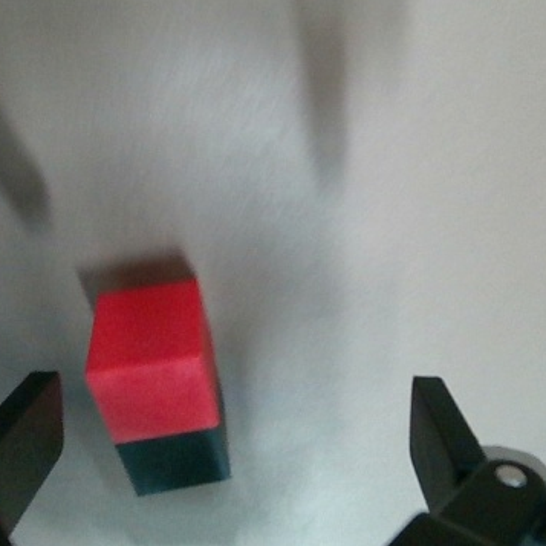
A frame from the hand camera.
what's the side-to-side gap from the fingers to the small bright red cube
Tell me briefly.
Roughly 2.5cm to the left.
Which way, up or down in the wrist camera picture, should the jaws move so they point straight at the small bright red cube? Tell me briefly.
Up, in the image.
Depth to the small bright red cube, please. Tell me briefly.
Roughly 16.5cm from the viewpoint.
